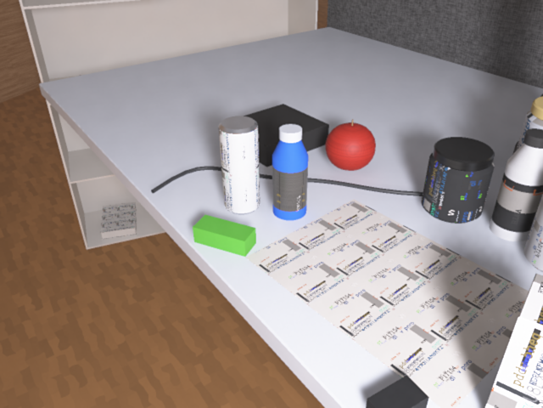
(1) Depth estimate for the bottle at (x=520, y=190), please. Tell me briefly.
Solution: Somewhere near 617 mm.
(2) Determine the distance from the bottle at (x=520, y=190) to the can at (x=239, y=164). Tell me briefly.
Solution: Just about 361 mm.
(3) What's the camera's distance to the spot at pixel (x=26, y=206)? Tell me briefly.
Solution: 1990 mm.
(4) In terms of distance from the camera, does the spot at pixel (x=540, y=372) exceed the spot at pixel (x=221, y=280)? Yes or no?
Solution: No
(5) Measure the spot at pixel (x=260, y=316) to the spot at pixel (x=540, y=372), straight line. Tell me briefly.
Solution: Around 276 mm.
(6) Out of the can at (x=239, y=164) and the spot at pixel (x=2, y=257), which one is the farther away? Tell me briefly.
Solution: The spot at pixel (x=2, y=257) is farther.
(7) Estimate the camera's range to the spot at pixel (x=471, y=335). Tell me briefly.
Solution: 520 mm from the camera.
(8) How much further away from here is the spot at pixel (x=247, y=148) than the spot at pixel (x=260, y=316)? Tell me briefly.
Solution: Roughly 110 mm.
